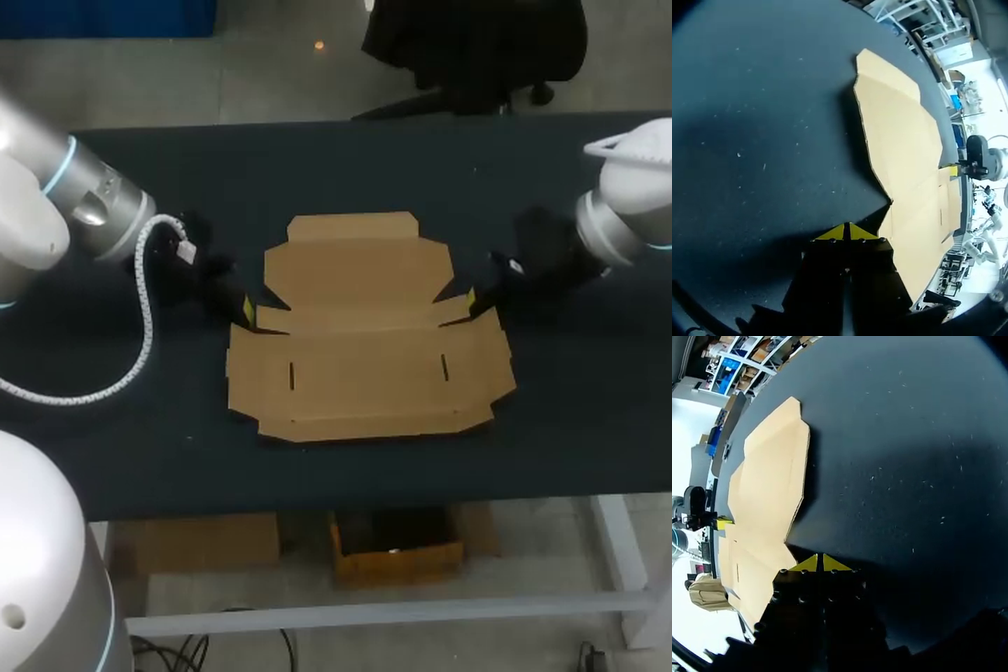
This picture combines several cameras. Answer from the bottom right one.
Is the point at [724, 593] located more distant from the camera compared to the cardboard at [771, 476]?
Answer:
Yes
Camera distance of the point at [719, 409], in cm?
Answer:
187.3 centimeters
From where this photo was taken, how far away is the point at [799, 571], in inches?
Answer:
3.1 inches
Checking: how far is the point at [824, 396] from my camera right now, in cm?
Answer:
12.7 centimeters
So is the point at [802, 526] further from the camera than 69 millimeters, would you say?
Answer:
Yes
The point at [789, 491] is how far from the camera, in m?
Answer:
0.134 meters
